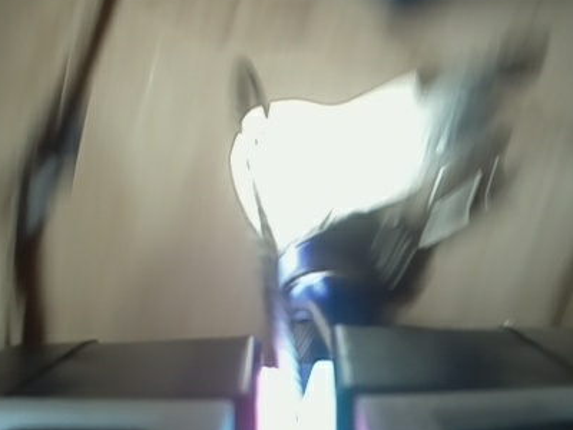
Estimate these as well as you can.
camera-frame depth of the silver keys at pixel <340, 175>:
0.097 metres
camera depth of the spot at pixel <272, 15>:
0.099 metres
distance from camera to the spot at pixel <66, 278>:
0.098 metres
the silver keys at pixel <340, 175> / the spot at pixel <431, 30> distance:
0.036 metres
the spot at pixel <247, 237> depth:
0.097 metres
